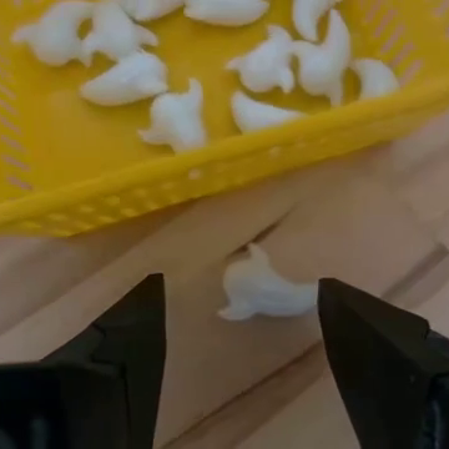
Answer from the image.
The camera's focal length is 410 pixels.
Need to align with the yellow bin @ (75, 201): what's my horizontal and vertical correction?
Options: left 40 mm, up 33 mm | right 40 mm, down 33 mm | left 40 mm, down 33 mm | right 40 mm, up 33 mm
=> left 40 mm, up 33 mm
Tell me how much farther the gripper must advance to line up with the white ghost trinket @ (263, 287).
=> 18 mm.
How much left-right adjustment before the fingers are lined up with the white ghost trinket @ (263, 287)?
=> Right 2 mm.
